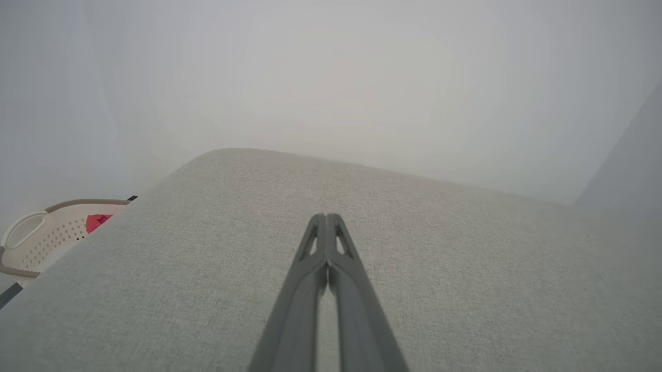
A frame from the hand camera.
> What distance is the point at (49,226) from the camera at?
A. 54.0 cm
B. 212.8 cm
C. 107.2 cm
A
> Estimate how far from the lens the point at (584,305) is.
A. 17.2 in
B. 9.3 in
B
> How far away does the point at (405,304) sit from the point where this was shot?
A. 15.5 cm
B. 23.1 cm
B
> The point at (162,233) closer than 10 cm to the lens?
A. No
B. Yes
A
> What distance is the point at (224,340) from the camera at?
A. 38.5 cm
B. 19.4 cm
B
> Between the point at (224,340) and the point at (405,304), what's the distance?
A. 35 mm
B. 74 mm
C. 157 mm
C
